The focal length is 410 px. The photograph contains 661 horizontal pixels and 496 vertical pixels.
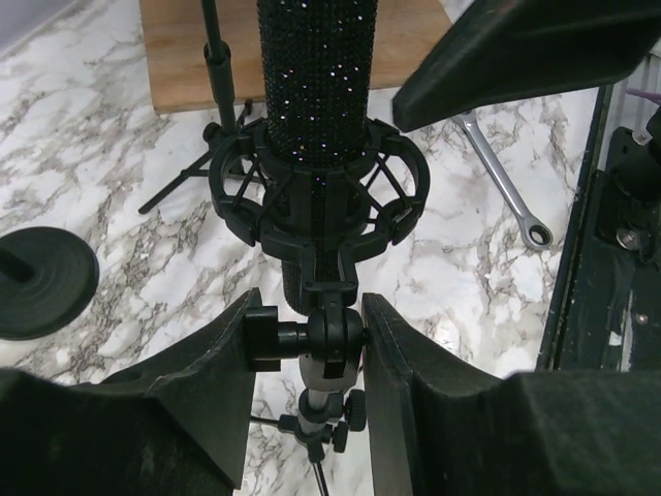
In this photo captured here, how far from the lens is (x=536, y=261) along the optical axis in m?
0.456

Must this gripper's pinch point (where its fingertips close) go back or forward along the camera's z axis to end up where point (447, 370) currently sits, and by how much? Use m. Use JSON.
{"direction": "back", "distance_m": 0.075}

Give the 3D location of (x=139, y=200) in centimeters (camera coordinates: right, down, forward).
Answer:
(-20.6, -5.5, 42.9)

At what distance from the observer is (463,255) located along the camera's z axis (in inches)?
17.61

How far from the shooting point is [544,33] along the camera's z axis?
111 mm

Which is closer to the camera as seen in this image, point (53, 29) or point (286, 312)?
point (286, 312)

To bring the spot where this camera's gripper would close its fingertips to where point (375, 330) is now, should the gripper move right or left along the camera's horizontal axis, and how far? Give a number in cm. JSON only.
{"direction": "right", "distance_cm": 1.8}

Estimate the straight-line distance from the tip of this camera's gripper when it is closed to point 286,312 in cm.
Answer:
3.0

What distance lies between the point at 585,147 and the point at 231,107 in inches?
18.62

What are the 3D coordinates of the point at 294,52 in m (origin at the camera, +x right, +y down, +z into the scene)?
(-0.012, -0.062, 0.123)

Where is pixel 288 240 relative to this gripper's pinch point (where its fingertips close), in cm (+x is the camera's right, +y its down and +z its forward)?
(-1.0, -2.3, -0.3)

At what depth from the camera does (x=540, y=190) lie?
0.503 m

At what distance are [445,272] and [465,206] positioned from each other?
0.093 meters

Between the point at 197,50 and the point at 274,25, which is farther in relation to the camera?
the point at 197,50

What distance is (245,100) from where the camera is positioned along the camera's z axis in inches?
19.69

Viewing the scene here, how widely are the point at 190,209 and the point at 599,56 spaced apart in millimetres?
387

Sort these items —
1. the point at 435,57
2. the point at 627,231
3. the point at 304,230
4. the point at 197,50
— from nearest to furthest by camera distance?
the point at 435,57 < the point at 304,230 < the point at 627,231 < the point at 197,50

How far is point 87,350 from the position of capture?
357 mm

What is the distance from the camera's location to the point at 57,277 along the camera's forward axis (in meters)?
0.367

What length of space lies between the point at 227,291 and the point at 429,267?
0.212m

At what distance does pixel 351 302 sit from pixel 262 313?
0.101ft

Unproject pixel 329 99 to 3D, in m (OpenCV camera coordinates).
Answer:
(-0.001, -0.051, 0.134)

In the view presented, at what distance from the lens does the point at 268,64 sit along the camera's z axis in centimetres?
13.0

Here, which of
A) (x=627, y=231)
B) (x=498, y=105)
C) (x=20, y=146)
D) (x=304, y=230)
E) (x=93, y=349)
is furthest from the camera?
(x=498, y=105)

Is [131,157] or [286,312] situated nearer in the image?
[286,312]

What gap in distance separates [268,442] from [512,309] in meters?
0.404

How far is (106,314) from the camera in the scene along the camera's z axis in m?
0.373
